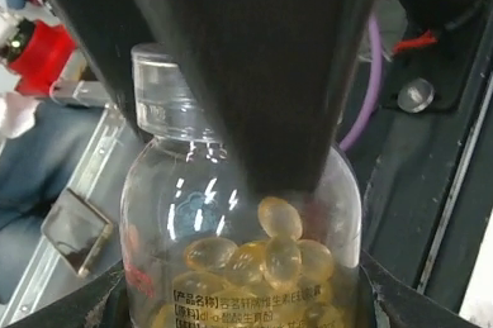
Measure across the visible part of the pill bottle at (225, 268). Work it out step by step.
True size ~ 4.6 cm
Opposite edges: (125, 263), (356, 276)
Apparent size = sqrt((356 - 125)**2 + (276 - 263)**2) = 231 px
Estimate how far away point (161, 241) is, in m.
0.089
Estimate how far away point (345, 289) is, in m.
0.098
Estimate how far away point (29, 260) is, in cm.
77.9
